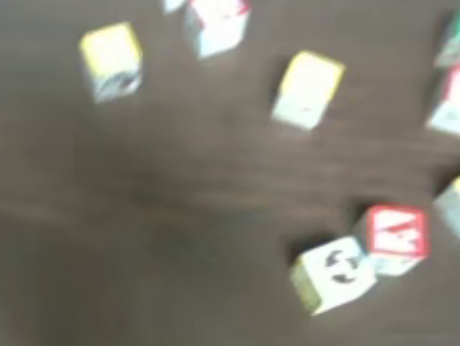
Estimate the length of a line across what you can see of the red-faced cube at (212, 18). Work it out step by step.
Physical size ≈ 4.3 cm
Edge pixels: (185, 28), (247, 8)
Size in the image = √((247 - 185)² + (28 - 8)²) = 65 px
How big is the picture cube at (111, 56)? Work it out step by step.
Physical size ≈ 4.2 cm
Edge pixels: (104, 29), (122, 94)
Size in the image = √((122 - 104)² + (94 - 29)²) = 67 px
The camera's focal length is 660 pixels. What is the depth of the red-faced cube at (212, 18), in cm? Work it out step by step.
Distance = focal length × physical size / size in the image = 660 × 4.3 / 65 = 43.7 cm
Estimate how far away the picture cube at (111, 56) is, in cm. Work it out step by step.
Distance = focal length × physical size / size in the image = 660 × 4.2 / 67 = 41.4 cm
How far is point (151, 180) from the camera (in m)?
0.415
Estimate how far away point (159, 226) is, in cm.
40.3
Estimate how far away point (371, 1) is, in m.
0.474
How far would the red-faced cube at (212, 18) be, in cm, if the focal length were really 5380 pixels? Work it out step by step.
Distance = focal length × physical size / size in the image = 5380 × 4.3 / 65 = 355.9 cm
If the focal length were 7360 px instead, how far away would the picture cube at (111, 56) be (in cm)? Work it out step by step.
Distance = focal length × physical size / size in the image = 7360 × 4.2 / 67 = 461.4 cm
